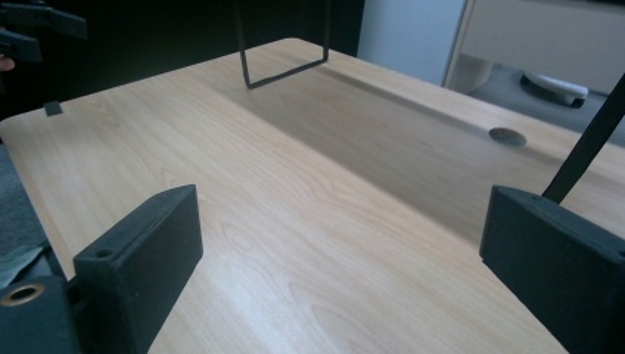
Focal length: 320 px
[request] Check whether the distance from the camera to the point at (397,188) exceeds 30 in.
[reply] Nope.
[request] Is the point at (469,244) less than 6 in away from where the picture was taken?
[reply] Nope.
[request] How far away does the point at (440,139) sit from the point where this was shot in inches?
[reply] Roughly 20 in.
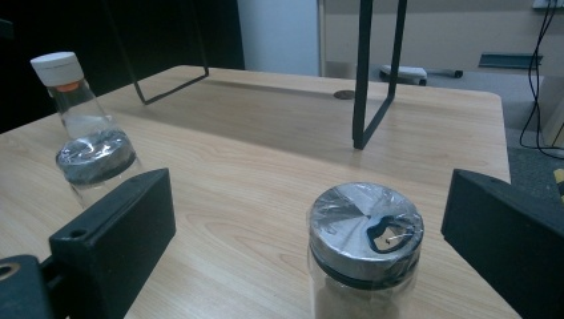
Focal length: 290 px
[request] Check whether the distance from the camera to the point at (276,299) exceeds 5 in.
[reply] Yep.
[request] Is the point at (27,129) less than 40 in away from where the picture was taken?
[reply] Yep.
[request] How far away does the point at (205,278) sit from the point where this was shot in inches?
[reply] Roughly 10 in.
